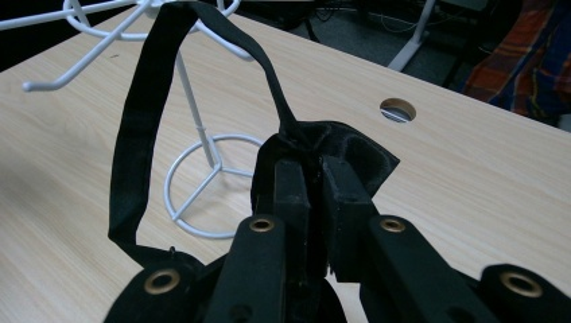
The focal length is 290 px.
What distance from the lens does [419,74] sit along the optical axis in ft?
4.625

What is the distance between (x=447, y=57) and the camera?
149.2 centimetres

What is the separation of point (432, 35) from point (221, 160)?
169.3 cm

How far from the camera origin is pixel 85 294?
0.864 feet

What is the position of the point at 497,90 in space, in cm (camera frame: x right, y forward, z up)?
(65.2, 89.1, 21.6)

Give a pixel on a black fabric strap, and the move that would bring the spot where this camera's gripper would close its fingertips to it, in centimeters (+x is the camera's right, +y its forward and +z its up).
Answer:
(138, 127), offset (-6.7, 0.4, 2.0)

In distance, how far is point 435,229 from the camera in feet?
0.988

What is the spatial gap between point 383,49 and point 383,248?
1.703 m

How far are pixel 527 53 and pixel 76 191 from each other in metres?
1.059

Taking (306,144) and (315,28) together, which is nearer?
(306,144)

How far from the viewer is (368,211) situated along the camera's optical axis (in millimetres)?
74

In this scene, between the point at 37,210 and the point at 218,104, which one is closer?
the point at 37,210

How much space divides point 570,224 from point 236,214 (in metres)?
0.351

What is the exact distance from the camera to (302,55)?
0.476m

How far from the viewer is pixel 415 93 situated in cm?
42.4

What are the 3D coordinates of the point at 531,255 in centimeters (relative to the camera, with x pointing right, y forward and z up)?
(24.2, 28.6, -9.3)

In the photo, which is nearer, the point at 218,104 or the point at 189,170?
the point at 189,170

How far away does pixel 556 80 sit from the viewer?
30.54 inches
